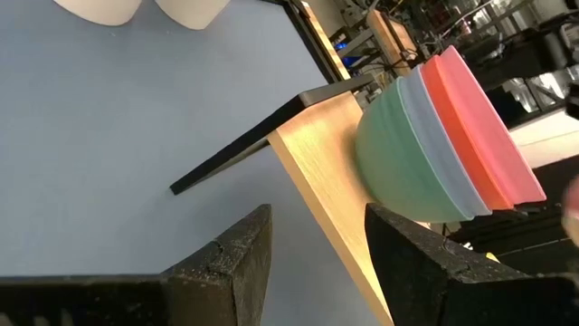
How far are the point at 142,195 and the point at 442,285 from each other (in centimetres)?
29.0

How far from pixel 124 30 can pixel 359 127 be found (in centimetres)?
29.9

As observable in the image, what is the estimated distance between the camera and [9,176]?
217 mm

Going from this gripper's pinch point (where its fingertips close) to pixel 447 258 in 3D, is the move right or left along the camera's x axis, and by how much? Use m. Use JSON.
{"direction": "right", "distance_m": 0.024}

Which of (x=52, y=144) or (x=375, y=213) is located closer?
(x=375, y=213)

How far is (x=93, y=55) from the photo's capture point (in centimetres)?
30.5

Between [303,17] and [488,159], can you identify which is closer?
[488,159]

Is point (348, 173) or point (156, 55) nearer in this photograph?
point (348, 173)

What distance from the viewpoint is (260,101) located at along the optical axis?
1.637 feet

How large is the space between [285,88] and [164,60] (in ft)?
0.84

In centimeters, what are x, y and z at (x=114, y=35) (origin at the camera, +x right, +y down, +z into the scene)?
(-20.4, -14.9, 33.3)

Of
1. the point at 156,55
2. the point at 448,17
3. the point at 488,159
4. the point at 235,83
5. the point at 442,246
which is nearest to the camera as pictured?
the point at 442,246

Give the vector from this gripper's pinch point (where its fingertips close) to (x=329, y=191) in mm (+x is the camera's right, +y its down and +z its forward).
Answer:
(22, 3, 141)

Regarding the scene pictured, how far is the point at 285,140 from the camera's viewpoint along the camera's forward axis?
233mm

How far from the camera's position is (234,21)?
54.1 cm

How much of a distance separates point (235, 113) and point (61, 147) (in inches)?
9.11

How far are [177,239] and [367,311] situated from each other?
14.30 inches

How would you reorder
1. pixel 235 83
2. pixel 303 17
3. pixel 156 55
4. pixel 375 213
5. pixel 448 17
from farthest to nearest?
1. pixel 448 17
2. pixel 303 17
3. pixel 235 83
4. pixel 156 55
5. pixel 375 213

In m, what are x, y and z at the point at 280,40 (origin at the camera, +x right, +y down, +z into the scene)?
(-0.025, -0.280, 0.654)

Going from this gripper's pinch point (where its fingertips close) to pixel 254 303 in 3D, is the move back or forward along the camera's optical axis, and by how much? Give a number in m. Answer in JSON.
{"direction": "back", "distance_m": 0.031}

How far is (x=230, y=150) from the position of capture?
236 millimetres

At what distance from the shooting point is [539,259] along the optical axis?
58.6 cm

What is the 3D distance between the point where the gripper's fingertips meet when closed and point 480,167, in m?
0.16

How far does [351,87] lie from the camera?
0.29 metres

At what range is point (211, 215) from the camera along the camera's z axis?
0.34 m

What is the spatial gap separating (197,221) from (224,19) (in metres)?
0.38

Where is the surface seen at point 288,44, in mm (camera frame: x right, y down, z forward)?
(-9, -278, 673)
